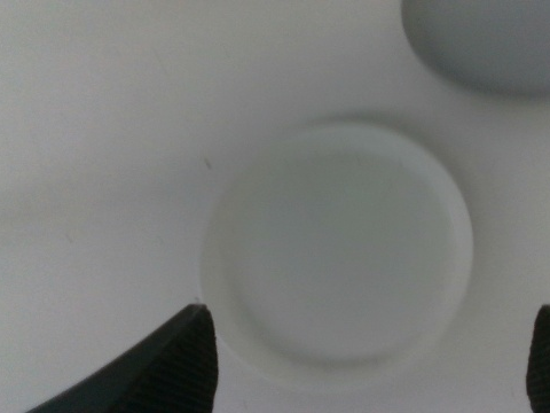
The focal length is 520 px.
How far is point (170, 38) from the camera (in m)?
0.434
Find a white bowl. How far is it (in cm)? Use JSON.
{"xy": [338, 242], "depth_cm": 36.1}
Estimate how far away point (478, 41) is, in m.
0.390
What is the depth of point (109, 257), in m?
0.387
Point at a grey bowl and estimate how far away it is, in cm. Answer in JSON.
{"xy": [532, 40], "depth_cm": 38.3}
